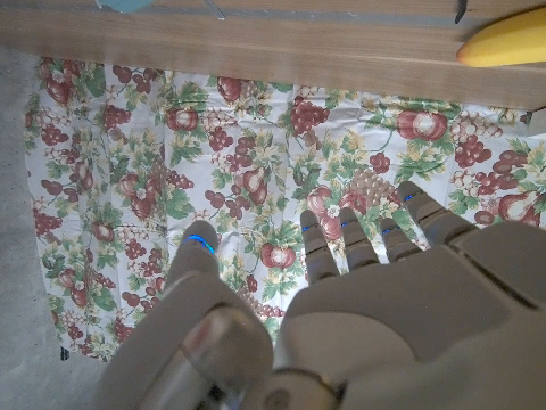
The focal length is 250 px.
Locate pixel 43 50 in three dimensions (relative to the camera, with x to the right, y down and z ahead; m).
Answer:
(-0.597, -0.371, 0.757)

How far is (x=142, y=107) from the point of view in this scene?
0.753m

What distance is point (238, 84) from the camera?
25.45 inches

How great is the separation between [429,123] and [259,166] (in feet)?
1.294

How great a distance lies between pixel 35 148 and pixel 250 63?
76.2 cm

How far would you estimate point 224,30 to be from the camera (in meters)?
0.396

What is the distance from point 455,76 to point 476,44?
0.470 ft

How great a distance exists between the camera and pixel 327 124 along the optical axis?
56.0cm

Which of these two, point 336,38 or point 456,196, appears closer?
point 336,38

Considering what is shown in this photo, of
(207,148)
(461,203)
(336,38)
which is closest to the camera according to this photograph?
(336,38)

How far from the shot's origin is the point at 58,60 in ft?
2.670

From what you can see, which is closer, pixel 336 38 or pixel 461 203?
pixel 336 38

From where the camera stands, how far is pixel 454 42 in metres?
0.284

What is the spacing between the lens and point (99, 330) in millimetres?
891

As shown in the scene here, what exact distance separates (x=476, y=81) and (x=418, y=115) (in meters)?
0.134

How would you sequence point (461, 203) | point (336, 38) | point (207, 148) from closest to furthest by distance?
point (336, 38) < point (461, 203) < point (207, 148)

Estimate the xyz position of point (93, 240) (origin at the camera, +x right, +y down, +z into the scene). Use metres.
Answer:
(-0.552, 0.106, 0.851)

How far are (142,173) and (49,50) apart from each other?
1.154 ft

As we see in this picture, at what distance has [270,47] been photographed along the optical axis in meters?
0.420

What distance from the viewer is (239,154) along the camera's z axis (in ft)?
2.213

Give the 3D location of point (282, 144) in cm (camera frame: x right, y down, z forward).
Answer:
(2.7, -13.3, 61.3)

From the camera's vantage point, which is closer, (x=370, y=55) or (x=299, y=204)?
(x=370, y=55)

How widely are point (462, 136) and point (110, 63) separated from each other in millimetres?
879
